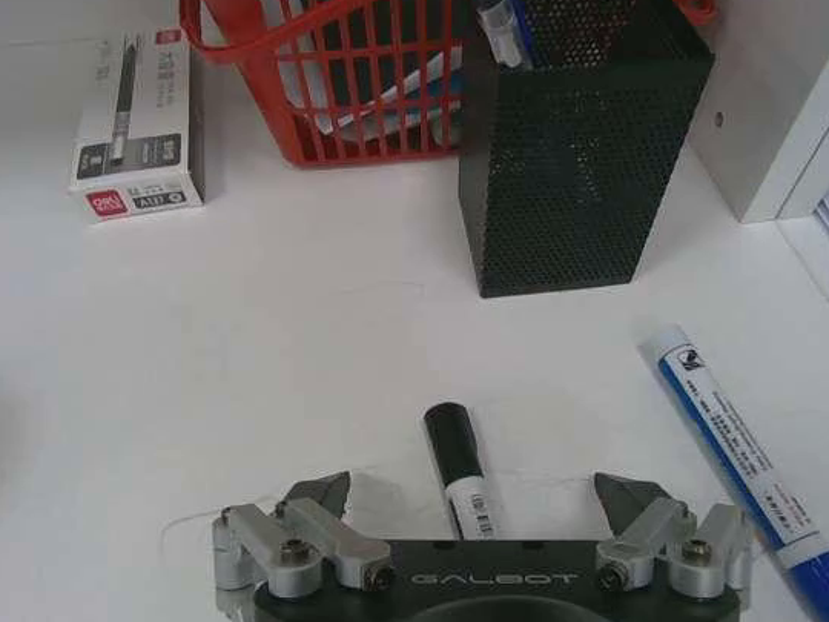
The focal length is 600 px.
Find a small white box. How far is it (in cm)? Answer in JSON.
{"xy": [138, 138], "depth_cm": 29.9}
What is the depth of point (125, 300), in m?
0.270
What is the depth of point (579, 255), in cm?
25.2
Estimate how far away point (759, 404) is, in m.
0.238
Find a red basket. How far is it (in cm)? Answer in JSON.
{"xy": [330, 72], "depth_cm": 26.5}
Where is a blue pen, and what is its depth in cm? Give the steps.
Position in the image: (800, 549)
Edge pixels: (761, 530), (801, 503)
Apparent size = √((801 - 761)² + (530 - 503)²) = 48 px
Physical size ≈ 1.6 cm
Depth = focal length × physical size / apparent size = 600 × 1.6 / 48 = 20.0 cm
